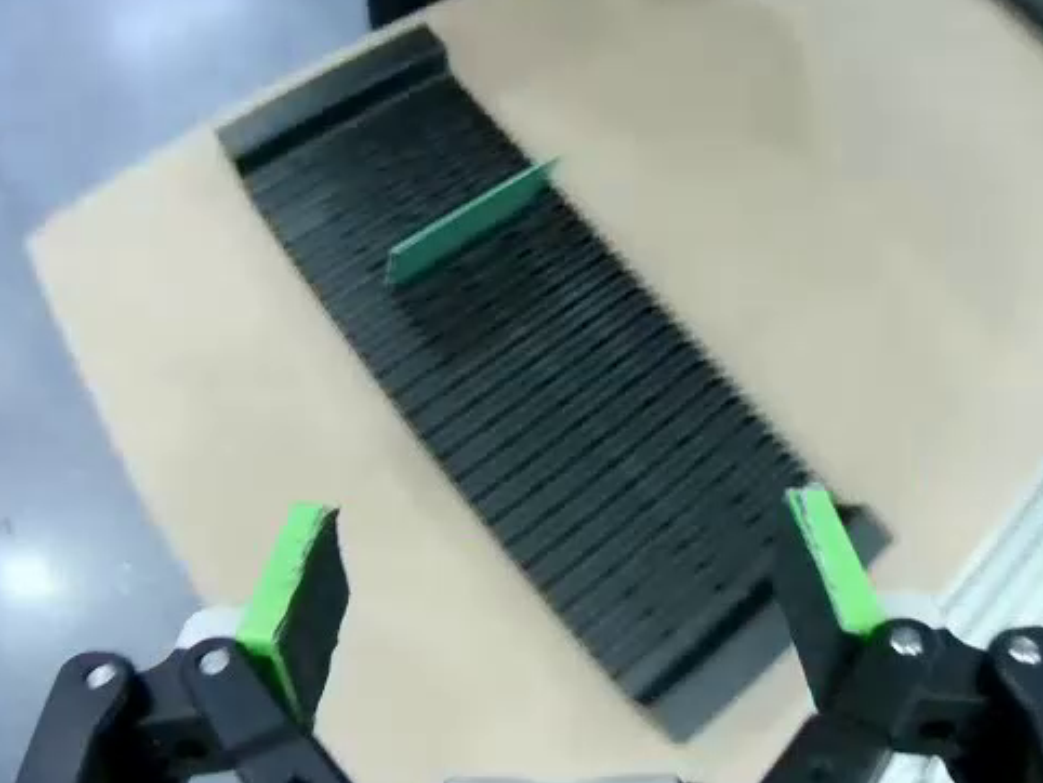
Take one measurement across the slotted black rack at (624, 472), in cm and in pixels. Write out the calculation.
True size ≈ 17.2 cm
Edges: (420, 436), (622, 263)
Size in pixels = √((622 − 420)² + (436 − 263)²) = 266 px
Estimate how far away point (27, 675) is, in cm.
108.4
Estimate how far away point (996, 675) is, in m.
0.09
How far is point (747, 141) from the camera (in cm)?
60.5
